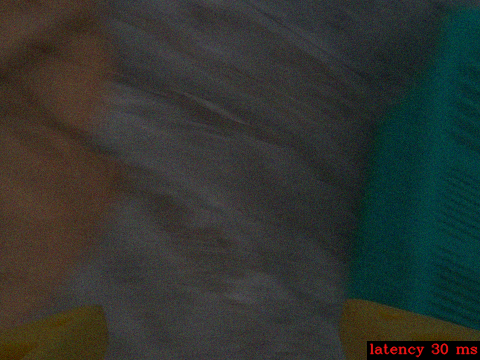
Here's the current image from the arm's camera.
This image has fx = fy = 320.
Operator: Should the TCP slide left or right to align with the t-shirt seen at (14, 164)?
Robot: Left
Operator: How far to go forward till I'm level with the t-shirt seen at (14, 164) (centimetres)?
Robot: Approximately 13.7 cm
